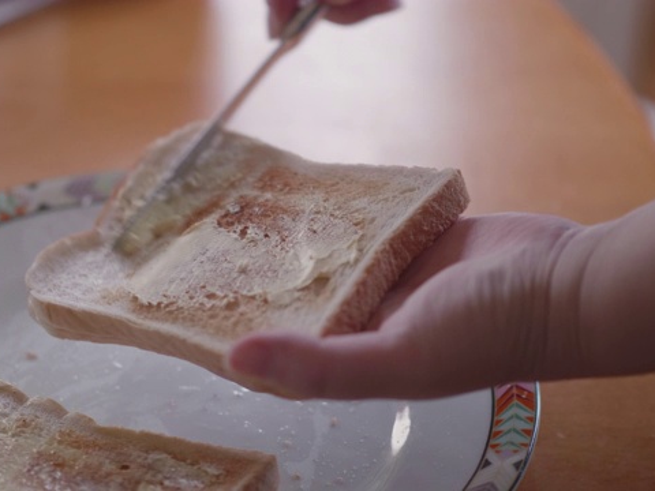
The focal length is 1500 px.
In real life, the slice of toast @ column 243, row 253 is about 125 millimetres long.
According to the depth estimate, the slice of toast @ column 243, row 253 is 419 millimetres from the camera.
